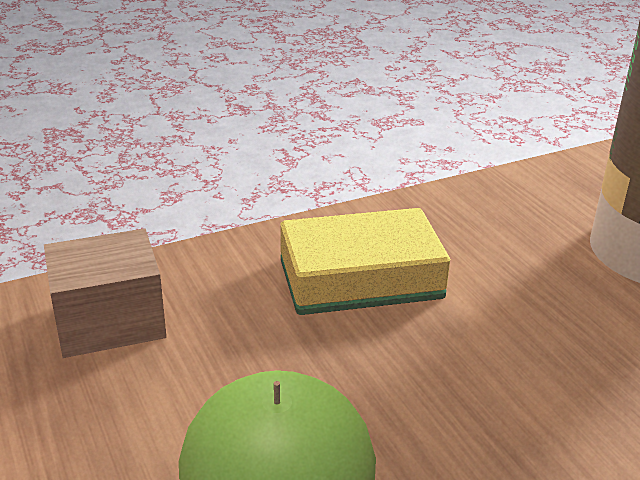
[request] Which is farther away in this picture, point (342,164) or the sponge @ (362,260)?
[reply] point (342,164)
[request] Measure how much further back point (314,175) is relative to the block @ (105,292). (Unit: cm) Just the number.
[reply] 175.3
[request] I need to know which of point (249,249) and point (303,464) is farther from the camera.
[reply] point (249,249)
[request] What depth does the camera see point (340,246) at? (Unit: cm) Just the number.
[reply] 51.8
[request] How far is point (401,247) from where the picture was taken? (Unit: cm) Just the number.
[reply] 51.8
